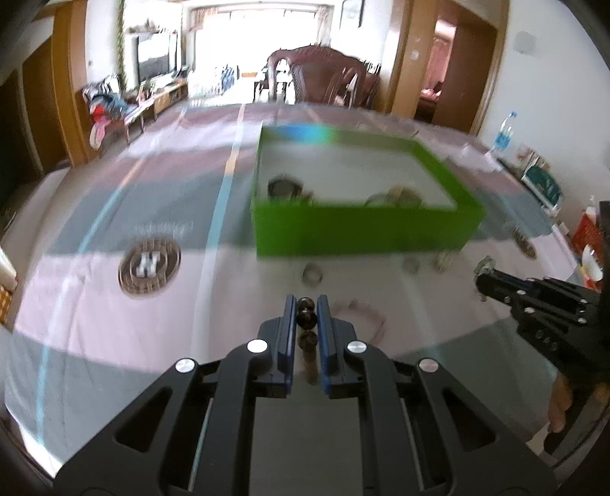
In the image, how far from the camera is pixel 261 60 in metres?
4.123

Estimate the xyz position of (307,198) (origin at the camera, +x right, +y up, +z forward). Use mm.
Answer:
(3, 53, 285)

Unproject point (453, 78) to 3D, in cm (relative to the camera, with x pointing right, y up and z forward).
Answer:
(200.4, 220.5, 210.5)

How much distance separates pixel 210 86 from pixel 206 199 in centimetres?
475.1

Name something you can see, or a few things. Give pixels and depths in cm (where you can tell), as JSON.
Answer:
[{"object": "water bottle", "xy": [505, 131]}, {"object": "green box", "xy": [358, 228], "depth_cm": 22.0}, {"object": "dark brown bead bracelet", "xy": [307, 320]}, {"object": "pink bead bracelet", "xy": [365, 312]}]

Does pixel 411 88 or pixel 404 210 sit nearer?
pixel 404 210

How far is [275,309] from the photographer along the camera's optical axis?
20.3cm

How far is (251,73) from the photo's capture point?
432.6 cm

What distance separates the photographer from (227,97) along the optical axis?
3.485 meters

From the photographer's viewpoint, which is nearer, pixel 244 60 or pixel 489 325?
pixel 489 325

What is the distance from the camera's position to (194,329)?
0.178 meters

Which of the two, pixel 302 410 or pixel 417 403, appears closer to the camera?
pixel 417 403

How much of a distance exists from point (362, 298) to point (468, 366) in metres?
0.139

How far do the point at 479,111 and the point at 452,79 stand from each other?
2.138m

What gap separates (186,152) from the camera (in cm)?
39.2

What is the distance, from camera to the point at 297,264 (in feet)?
0.785

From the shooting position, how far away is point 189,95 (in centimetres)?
361.4

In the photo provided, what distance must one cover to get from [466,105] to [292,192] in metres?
3.177
